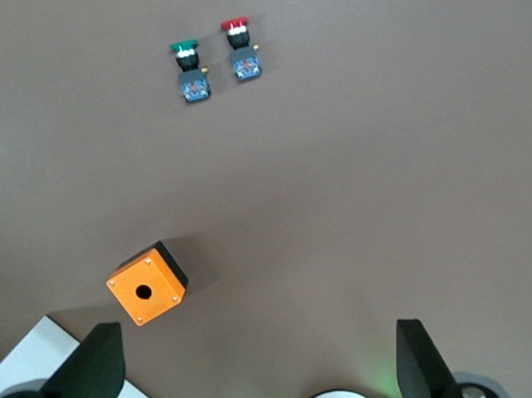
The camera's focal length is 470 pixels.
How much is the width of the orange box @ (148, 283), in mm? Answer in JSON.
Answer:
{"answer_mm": 90}
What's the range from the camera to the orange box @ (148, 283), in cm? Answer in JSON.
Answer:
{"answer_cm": 62.5}
